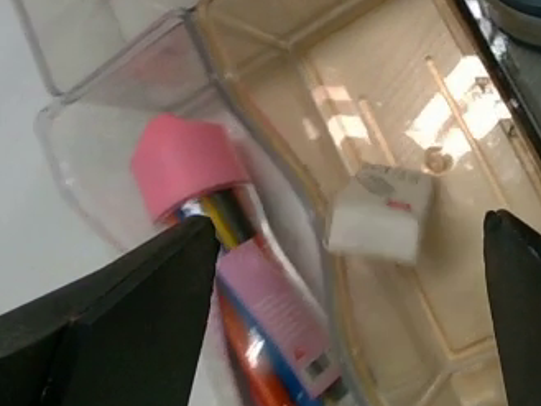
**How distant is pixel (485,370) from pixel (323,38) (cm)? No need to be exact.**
It's about 15 centimetres.

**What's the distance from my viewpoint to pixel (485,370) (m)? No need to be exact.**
Roughly 0.24 metres.

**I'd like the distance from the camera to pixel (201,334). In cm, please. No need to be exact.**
Looks like 14 centimetres.

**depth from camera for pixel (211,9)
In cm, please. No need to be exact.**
I'd estimate 22 centimetres.

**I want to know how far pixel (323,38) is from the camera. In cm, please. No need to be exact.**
27 centimetres, roughly.

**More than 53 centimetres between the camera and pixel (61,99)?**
no

